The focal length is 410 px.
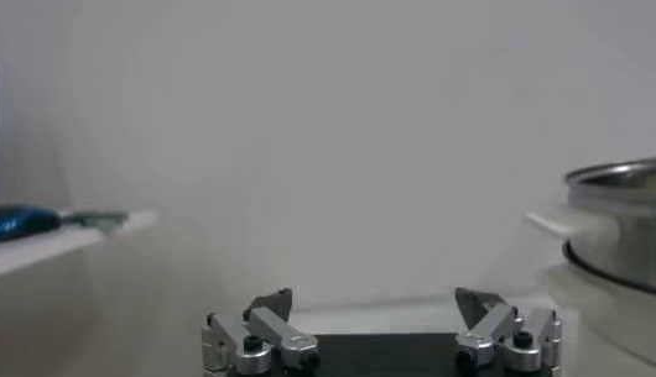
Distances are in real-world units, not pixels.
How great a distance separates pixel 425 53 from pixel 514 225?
30.7 cm

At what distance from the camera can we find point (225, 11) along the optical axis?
0.656 m

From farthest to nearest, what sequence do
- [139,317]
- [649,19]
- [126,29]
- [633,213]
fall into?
[139,317] > [126,29] > [649,19] > [633,213]

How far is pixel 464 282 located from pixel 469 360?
1.798 feet

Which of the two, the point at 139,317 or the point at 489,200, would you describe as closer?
the point at 489,200

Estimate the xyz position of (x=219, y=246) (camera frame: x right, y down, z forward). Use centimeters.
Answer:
(-18.6, 10.1, 71.3)

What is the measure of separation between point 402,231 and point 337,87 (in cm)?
25.6

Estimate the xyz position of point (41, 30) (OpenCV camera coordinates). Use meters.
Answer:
(-0.468, -0.259, 0.700)

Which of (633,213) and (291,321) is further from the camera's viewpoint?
(291,321)

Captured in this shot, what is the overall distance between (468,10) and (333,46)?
211 mm

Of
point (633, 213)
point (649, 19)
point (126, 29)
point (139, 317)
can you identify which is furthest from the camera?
point (139, 317)

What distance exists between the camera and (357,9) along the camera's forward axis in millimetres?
628

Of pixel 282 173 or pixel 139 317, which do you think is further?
pixel 139 317

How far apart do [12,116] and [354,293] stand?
2.168 ft

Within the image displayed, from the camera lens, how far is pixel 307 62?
65.0 cm

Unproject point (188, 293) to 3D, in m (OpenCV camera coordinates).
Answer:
(-0.246, 0.187, 0.731)

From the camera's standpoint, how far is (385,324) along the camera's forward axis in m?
0.605

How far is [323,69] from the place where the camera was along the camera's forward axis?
64.8 centimetres

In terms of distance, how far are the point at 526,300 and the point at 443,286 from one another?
0.428 ft

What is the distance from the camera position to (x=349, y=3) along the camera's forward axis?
62.9 centimetres

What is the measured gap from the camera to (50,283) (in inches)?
30.10

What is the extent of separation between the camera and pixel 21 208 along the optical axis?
47.0 cm

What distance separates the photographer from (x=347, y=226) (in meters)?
0.676
